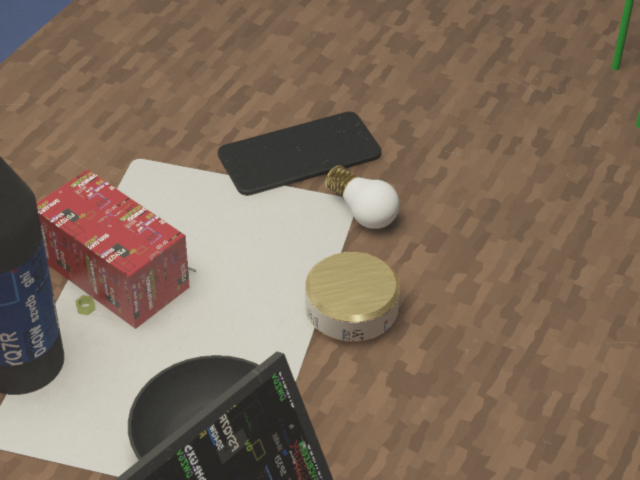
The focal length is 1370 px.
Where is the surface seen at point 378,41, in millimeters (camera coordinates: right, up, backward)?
(65, 222, -1528)

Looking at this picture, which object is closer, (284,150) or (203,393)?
(203,393)

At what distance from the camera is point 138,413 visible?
112.3cm

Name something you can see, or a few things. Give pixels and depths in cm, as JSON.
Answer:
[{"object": "phone", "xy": [298, 153], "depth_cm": 137.9}, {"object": "can", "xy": [352, 296], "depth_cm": 120.6}]

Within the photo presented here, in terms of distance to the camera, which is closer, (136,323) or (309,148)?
(136,323)

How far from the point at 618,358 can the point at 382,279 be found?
220 millimetres

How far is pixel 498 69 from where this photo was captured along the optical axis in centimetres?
149.6

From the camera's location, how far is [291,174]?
135.7cm

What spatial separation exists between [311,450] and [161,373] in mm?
217

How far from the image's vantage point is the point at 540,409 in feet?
3.830

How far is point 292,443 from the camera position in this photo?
96.0cm

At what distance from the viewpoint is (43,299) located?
1.114m

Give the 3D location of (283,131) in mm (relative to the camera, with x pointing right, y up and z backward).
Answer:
(-37, 111, -1402)

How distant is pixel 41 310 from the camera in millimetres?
1118

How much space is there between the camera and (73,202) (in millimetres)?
1235

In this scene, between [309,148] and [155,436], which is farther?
[309,148]

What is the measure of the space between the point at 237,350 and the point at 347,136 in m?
0.297

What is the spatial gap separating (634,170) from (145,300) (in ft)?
1.702
